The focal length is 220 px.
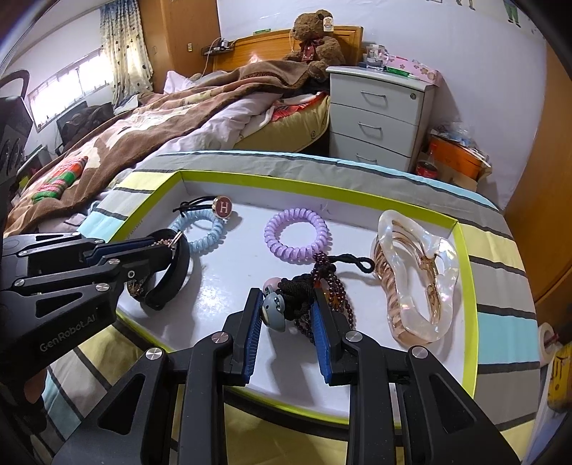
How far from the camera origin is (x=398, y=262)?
0.12 metres

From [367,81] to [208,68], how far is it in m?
1.70

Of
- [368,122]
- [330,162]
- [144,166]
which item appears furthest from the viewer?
[368,122]

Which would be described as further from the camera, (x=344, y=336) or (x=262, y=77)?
(x=262, y=77)

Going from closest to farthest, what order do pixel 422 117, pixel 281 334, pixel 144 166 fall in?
pixel 281 334 → pixel 144 166 → pixel 422 117

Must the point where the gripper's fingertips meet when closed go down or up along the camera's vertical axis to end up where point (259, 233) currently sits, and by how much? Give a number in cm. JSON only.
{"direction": "up", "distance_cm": 4.2}

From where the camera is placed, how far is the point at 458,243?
13.2 cm

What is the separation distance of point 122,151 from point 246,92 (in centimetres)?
46.8

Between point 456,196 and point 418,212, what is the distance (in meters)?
0.13

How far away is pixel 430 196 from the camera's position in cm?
20.8

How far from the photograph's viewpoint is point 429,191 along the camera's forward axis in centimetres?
21.5

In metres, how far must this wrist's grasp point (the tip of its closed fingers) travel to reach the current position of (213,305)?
0.05

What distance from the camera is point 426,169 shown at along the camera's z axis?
77.3cm

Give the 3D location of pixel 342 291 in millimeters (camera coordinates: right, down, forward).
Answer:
(36, 32, 132)

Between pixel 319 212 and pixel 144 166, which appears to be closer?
pixel 319 212

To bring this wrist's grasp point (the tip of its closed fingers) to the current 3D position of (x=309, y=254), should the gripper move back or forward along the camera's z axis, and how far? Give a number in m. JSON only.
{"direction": "forward", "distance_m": 0.031}

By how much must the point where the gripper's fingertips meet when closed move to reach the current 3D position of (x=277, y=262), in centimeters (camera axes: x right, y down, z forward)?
(-0.6, -2.0, 3.5)

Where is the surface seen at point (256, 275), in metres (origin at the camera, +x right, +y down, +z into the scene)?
(-0.020, 0.026, 0.157)

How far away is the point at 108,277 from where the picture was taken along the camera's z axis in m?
0.09

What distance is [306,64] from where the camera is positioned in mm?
827

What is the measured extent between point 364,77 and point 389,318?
0.86 m

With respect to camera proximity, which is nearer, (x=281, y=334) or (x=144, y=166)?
(x=281, y=334)

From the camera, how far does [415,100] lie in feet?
1.81

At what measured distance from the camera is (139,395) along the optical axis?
4.8 centimetres

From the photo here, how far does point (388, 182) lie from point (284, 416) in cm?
24.3

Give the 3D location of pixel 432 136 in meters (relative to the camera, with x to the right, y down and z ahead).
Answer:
(0.703, -0.491, 0.786)

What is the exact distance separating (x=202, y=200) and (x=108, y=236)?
0.13m
